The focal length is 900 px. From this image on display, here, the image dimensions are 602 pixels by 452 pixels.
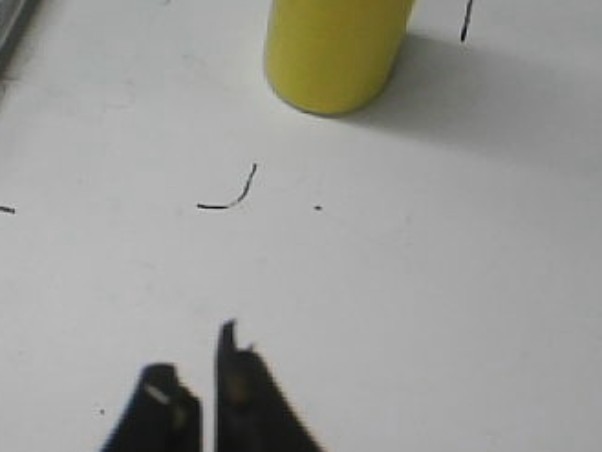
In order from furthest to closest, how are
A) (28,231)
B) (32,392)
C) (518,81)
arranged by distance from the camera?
1. (518,81)
2. (28,231)
3. (32,392)

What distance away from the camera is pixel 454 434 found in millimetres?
386

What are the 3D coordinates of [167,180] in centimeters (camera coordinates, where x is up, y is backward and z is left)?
(2.2, -42.1, 6.3)

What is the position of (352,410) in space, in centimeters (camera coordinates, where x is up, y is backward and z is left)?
(-7.6, -38.5, -2.1)

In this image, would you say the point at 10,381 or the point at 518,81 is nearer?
the point at 10,381

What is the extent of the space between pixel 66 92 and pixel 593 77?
267 millimetres

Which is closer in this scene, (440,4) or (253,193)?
(253,193)

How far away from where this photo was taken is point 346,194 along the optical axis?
1.413 feet

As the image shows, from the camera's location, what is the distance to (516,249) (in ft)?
1.408

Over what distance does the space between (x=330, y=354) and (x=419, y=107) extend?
13.9cm

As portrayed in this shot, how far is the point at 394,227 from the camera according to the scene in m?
0.426

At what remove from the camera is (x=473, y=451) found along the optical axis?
385mm

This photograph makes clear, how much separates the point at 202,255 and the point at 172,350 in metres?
0.046

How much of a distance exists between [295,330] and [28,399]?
11.7 cm

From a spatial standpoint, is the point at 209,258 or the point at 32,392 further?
the point at 209,258

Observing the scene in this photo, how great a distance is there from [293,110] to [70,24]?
4.92 inches

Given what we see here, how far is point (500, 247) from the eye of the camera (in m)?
0.428

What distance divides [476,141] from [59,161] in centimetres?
20.3

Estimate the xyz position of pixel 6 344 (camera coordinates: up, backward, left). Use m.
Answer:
(-0.051, -0.376, 0.125)

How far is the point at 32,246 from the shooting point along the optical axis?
397 millimetres

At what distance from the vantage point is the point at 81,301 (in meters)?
0.390

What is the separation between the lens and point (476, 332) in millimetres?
408

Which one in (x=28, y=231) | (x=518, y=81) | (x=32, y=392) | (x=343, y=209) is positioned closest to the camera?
(x=32, y=392)
